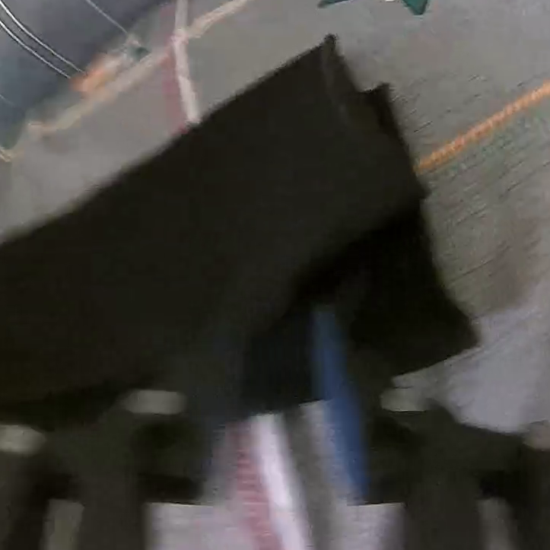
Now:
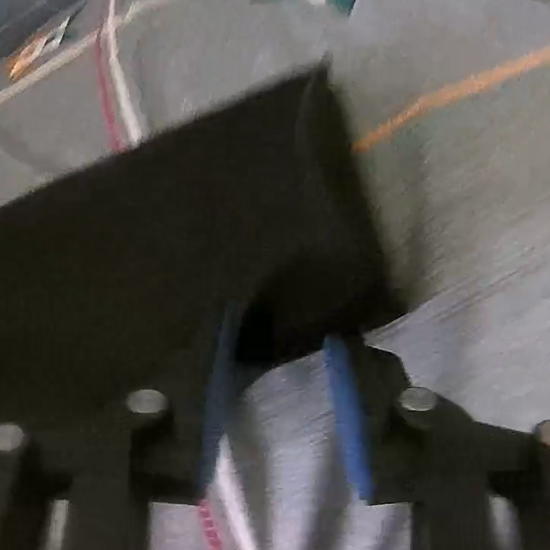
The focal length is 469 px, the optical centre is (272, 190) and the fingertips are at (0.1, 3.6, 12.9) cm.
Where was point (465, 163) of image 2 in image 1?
out of view
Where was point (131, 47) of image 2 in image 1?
[200, 61]
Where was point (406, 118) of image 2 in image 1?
[486, 127]
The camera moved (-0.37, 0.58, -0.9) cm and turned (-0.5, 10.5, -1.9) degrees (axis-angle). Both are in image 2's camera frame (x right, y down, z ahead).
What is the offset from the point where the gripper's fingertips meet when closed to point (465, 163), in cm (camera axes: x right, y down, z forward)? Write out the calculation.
Match in image 1: out of view, so can't triangulate
Depth ≈ 16.3 cm
Right of the camera ≈ 7.2 cm
Down from the camera ≈ -1.0 cm
Offset = (right, down, depth) − fingertips = (7.2, -1.0, 16.3) − (0.1, 3.6, 12.9) = (7.1, -4.6, 3.4) cm
Between the fingers? no
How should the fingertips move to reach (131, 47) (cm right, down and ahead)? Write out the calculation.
Match in image 1: (200, 61)
Lens distortion: too large to triangulate
Depth ≈ 27.6 cm
Right of the camera ≈ -8.9 cm
Down from the camera ≈ -9.0 cm
Offset = (right, down, depth) − fingertips = (-8.9, -9.0, 27.6) − (0.1, 3.6, 12.9) = (-9.0, -12.6, 14.7) cm
Between the fingers? no
